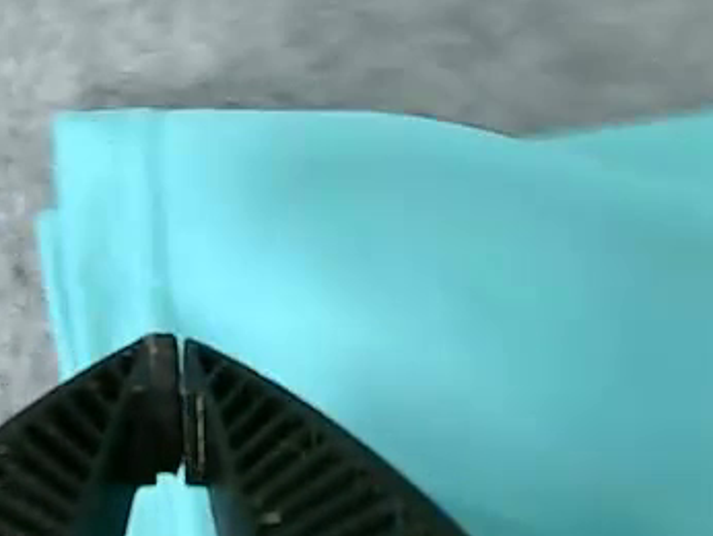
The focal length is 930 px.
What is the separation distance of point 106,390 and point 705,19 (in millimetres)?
137

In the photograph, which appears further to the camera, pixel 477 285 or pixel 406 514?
pixel 477 285

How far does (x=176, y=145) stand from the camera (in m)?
0.17

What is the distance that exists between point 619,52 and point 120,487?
0.424 ft

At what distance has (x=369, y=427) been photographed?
180mm

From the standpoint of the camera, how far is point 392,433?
0.593 ft

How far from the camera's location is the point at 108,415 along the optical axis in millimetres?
112

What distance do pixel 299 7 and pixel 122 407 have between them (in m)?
0.10

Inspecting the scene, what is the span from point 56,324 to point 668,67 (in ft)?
0.42

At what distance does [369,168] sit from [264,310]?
33 mm

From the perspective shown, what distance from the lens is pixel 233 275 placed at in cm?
17.4

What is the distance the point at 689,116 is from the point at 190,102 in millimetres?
96

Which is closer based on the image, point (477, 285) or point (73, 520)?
point (73, 520)

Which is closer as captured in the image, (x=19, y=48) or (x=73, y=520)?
(x=73, y=520)

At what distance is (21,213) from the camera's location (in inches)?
6.88

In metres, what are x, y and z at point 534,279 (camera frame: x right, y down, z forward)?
(0.033, 0.002, 0.182)

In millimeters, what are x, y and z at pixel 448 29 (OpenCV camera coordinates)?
(17, -46, 182)

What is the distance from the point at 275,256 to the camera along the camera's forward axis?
17.4 cm

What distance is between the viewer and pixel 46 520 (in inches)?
3.60

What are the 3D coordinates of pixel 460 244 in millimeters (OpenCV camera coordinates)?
(19, -5, 179)

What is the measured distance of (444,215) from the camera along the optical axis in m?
0.18
